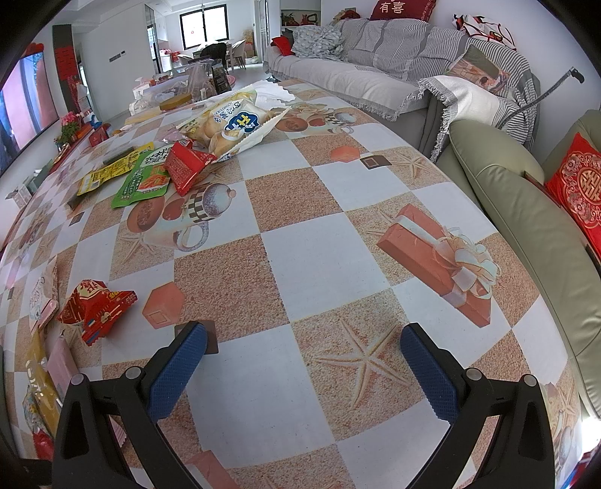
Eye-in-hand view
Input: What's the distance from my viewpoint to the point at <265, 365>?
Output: 184 millimetres
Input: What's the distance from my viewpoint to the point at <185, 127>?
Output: 347 millimetres
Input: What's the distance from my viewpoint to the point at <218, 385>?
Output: 171 millimetres
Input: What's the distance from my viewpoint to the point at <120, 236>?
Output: 270 millimetres
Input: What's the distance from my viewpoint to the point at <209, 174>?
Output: 342 millimetres
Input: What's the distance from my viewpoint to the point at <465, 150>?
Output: 795 millimetres
